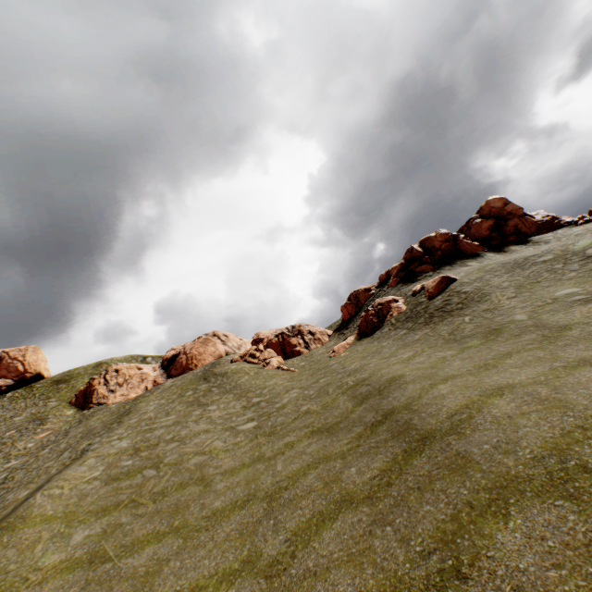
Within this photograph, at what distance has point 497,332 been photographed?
622 inches

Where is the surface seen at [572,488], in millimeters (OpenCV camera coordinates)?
(4890, 3416, 5242)

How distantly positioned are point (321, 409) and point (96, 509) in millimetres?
11812

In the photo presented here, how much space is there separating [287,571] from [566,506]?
20.0 feet

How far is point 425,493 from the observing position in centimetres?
692

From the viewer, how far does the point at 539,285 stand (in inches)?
759

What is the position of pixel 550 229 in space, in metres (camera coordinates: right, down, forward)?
(32.26, -8.37, 37.47)

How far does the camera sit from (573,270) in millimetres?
18828

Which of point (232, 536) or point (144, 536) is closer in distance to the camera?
point (232, 536)

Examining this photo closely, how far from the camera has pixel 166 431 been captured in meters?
22.0

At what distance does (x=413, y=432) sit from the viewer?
31.7 feet

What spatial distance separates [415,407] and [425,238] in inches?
1276

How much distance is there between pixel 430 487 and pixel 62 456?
3039 cm

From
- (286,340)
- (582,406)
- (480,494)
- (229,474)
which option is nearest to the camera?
(480,494)

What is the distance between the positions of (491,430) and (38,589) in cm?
1489

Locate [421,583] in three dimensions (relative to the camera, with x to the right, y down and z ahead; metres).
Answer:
(2.19, 5.03, 5.18)

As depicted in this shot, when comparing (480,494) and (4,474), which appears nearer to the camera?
(480,494)

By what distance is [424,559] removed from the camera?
553 cm

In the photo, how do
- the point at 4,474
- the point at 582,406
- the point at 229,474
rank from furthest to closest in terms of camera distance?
1. the point at 4,474
2. the point at 229,474
3. the point at 582,406

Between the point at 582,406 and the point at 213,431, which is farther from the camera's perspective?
the point at 213,431

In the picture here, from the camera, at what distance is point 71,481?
1686 cm

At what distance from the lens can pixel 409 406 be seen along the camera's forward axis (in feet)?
37.6

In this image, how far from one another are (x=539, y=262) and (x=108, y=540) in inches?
1199
